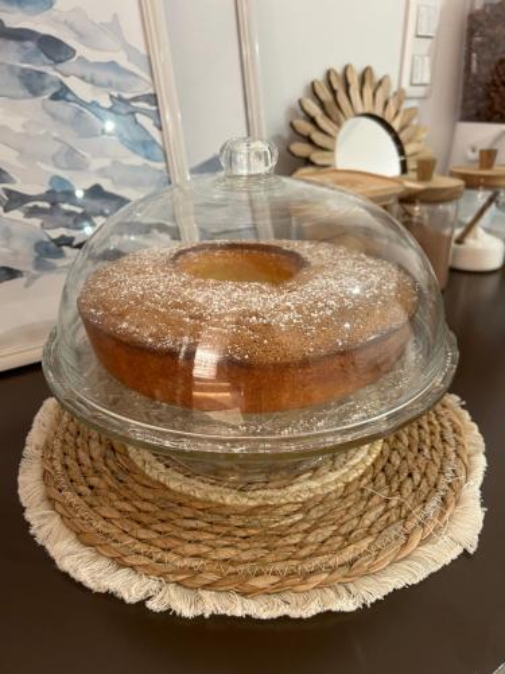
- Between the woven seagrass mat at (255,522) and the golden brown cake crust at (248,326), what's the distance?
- ~15.8cm
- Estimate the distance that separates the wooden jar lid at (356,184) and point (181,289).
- ~44.4cm
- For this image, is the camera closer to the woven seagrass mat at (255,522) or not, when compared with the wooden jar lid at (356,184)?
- yep
